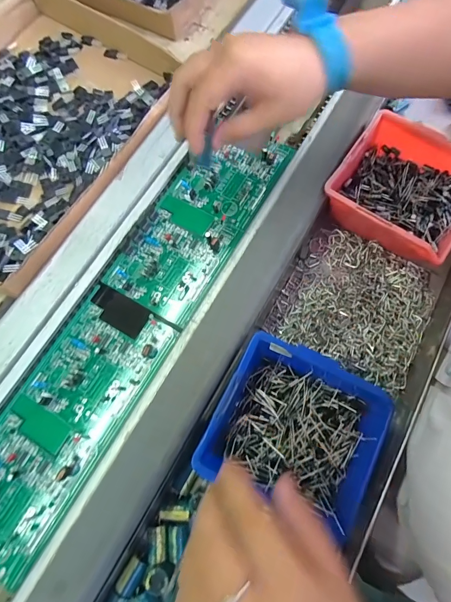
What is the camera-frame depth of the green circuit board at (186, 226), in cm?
33.6
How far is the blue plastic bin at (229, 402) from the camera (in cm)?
28.4
